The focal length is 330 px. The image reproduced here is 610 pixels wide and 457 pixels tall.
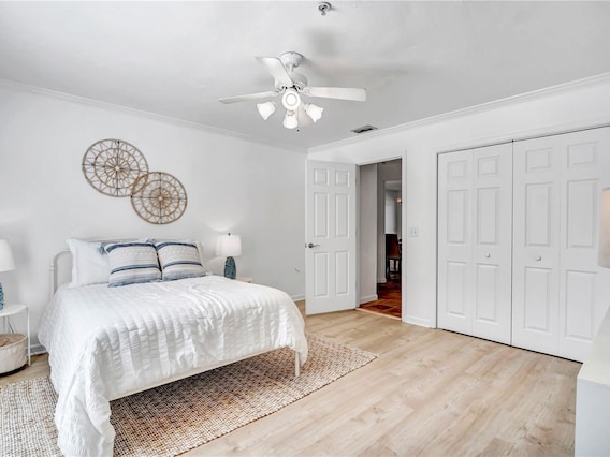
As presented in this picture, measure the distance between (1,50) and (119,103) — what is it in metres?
1.06

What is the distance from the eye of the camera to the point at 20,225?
3.08 m

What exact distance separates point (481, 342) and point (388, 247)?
413 centimetres

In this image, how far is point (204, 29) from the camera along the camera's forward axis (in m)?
2.14

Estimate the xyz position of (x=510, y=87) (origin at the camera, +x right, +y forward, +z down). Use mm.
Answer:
(1843, 2943, -1263)

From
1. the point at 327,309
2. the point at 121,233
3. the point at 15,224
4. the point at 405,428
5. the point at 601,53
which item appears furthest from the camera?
the point at 327,309

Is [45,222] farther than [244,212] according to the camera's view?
No

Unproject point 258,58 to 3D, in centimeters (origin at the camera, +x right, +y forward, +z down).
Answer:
(-28, 200, -102)

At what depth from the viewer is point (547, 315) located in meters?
3.03

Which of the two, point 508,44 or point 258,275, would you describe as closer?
point 508,44

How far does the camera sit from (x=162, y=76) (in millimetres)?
2824

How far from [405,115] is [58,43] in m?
3.15

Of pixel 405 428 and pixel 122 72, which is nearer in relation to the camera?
pixel 405 428

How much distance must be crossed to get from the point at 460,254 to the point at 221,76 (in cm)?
299

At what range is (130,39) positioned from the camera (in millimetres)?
2265

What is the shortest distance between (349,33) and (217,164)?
2716mm

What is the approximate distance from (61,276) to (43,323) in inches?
19.3

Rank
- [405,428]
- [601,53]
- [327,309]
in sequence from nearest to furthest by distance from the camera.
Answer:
1. [405,428]
2. [601,53]
3. [327,309]

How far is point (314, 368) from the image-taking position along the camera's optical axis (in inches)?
111

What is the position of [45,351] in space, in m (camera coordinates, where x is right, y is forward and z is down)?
(-2.43, 3.18, 1.15)

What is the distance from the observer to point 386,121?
3.95m

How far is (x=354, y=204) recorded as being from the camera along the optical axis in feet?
15.7

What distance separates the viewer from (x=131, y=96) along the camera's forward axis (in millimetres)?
3263
